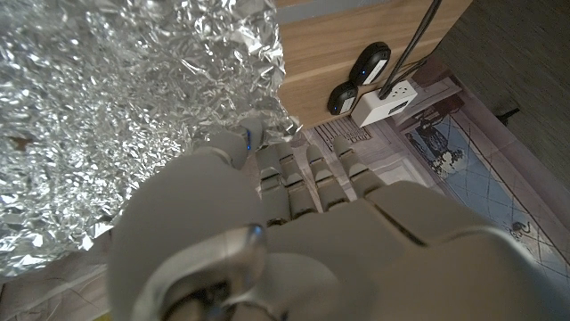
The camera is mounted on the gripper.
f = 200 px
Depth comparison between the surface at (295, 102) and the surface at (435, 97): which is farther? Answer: The surface at (435, 97).
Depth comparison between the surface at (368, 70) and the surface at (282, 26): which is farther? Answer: The surface at (368, 70).
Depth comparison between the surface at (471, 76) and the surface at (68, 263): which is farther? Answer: The surface at (471, 76).
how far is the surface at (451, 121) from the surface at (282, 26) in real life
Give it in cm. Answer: 55.3 cm.
